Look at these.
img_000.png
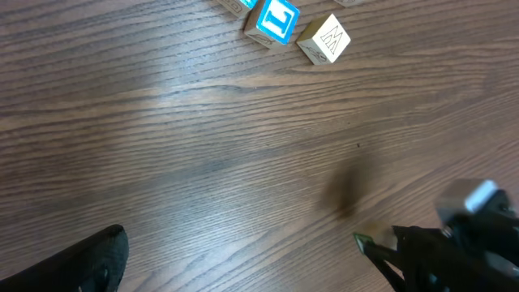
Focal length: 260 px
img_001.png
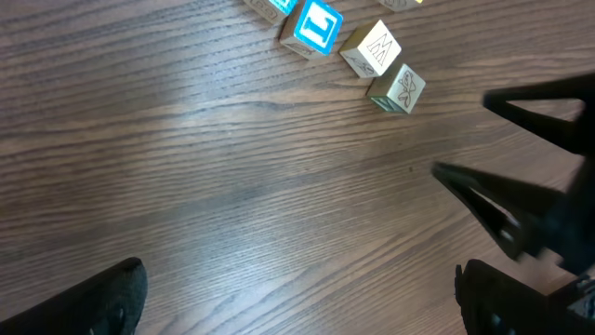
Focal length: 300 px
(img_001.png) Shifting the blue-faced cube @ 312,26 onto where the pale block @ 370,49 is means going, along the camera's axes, 4.4 cm to the right, 0.8 cm down and 2.0 cm forward.
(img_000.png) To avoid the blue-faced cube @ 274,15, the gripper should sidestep left.
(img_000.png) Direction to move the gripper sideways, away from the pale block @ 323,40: left.
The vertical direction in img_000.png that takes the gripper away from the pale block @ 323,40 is down.
